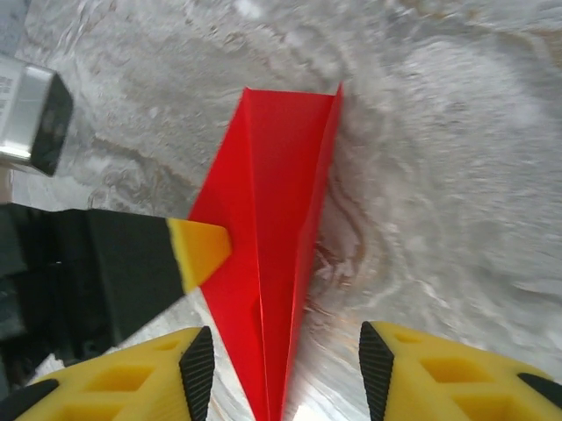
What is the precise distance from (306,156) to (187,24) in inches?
7.39

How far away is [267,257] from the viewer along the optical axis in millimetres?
179

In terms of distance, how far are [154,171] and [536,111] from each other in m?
0.252

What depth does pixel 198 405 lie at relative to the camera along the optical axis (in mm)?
80

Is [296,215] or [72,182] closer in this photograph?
[296,215]

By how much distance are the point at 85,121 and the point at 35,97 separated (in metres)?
0.237

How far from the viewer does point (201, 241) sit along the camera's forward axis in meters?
0.165

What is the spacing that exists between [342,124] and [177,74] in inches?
6.41

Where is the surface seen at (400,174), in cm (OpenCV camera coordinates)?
(6.0, -1.9, 17.4)

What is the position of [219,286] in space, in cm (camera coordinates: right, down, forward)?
(-3.4, 4.1, 18.7)

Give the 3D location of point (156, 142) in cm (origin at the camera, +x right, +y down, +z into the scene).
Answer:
(-10.4, -5.7, 28.2)

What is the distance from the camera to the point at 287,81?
222 mm

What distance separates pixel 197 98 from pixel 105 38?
180 mm

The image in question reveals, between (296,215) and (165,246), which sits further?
(296,215)

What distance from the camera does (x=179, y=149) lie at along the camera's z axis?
26.6 centimetres

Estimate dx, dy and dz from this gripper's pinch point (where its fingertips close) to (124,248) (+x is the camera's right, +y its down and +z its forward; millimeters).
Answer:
(-68, -19, 52)

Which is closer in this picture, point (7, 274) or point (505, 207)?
point (7, 274)

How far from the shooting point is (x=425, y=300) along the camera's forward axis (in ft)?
0.519

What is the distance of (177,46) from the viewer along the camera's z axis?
0.953ft

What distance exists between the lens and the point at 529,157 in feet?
0.480

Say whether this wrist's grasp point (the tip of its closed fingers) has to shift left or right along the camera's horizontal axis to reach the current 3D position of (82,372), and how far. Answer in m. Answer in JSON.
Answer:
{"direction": "left", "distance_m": 0.041}

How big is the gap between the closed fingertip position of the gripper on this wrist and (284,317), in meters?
0.084

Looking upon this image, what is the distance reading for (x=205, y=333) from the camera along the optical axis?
0.282ft

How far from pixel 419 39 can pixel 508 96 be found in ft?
0.185

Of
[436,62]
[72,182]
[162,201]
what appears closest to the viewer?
[436,62]

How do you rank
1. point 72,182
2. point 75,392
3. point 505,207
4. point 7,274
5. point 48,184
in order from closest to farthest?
point 75,392, point 7,274, point 505,207, point 72,182, point 48,184

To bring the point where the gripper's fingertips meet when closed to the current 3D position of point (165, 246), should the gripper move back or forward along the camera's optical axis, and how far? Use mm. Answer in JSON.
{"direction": "forward", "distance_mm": 58}
